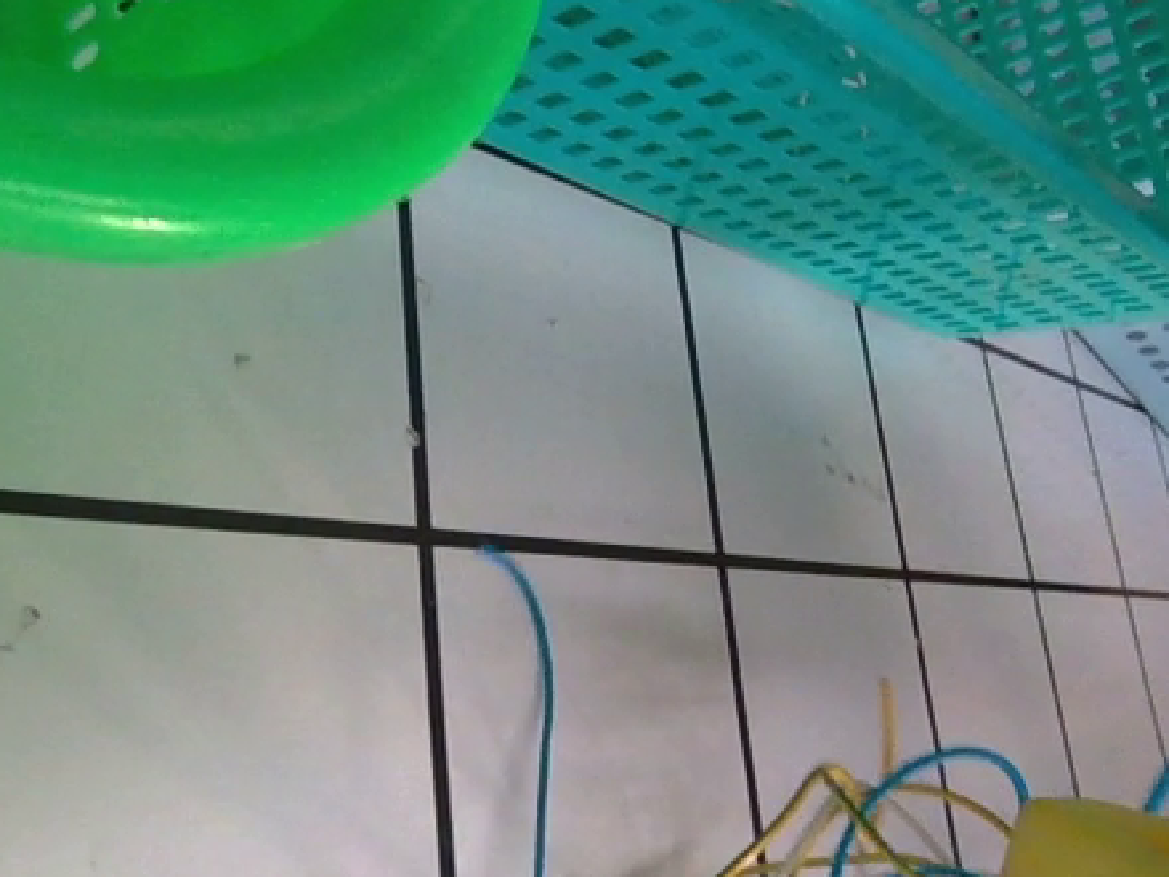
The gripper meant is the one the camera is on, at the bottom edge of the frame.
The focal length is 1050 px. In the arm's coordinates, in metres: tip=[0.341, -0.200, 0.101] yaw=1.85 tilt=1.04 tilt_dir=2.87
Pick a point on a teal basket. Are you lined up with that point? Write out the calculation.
Teal basket: at (912, 62)
Where the gripper would land, going straight down: (78, 852)
Error right in the picture: about 0.080 m
Error up in the picture: about 0.124 m
Picture right, in the arm's axes = (cos(yaw), sin(yaw)) = (cos(1.85), sin(1.85)) = (-0.276, 0.961)
Picture up, in the arm's axes = (-sin(yaw), cos(yaw)) = (-0.961, -0.276)
Move = error right * picture right + error up * picture up = 0.080 * (-0.276, 0.961) + 0.124 * (-0.961, -0.276) = (-0.141, 0.043) m
Goal = tip + move = (0.341, -0.200) + (-0.141, 0.043) = (0.200, -0.157) m
Distance to move = sqrt((-0.141)^2 + 0.043^2) = 0.147 m
Lined up (within 0.02 m)? 0.147 >= 0.02, so no
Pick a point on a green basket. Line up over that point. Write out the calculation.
Green basket: at (104, 41)
Where the gripper would land, going straight down: (78, 852)
Error right in the picture: about -0.024 m (as if seen from straight overhead; perspective puts the point's pixel right of the landing spot)
Error up in the picture: about 0.119 m
Picture right, in the arm's axes = (cos(yaw), sin(yaw)) = (cos(1.85), sin(1.85)) = (-0.276, 0.961)
Picture up, in the arm's axes = (-sin(yaw), cos(yaw)) = (-0.961, -0.276)
Move = error right * picture right + error up * picture up = -0.024 * (-0.276, 0.961) + 0.119 * (-0.961, -0.276) = (-0.108, -0.056) m
Goal = tip + move = (0.341, -0.200) + (-0.108, -0.056) = (0.233, -0.256) m
Distance to move = sqrt((-0.108)^2 + (-0.056)^2) = 0.122 m
Lined up to begin with (within 0.02 m)? 0.122 >= 0.02, so no
